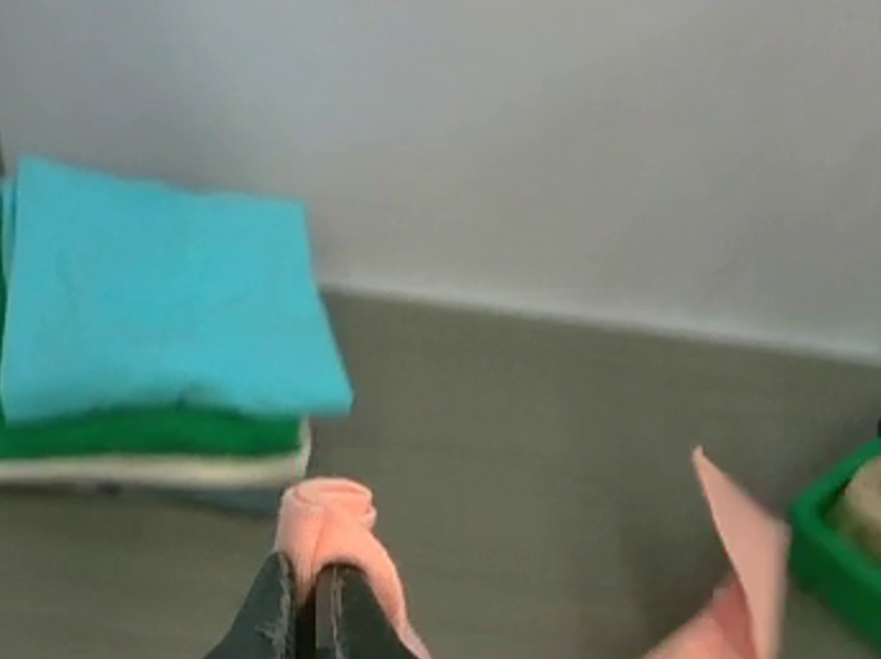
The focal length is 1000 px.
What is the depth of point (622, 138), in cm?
74.3
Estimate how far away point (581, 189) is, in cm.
77.9
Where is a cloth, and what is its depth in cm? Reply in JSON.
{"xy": [159, 296], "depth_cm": 64.6}
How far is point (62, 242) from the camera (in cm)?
65.2
